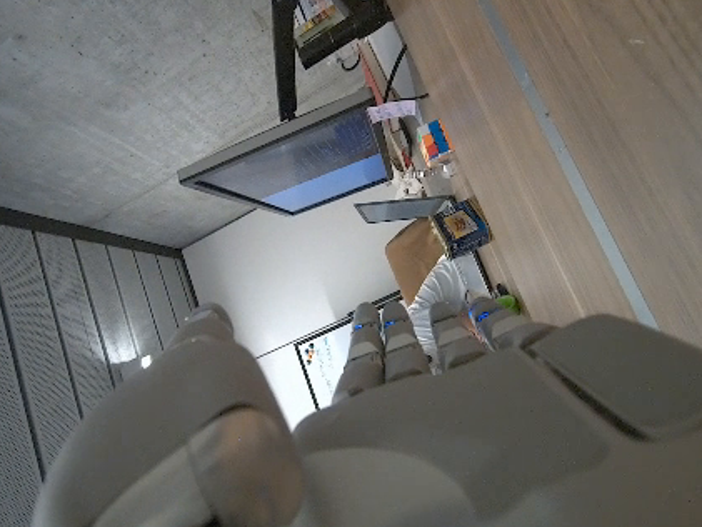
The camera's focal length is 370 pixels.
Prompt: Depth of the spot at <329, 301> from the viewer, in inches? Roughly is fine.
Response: 94

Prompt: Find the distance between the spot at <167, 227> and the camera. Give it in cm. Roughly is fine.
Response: 224

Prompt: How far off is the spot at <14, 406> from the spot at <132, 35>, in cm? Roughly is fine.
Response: 121

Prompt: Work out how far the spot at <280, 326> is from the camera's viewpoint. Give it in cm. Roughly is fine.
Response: 241

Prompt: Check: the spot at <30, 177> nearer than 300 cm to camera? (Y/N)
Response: Y.

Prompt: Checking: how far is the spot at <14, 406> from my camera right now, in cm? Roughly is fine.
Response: 118

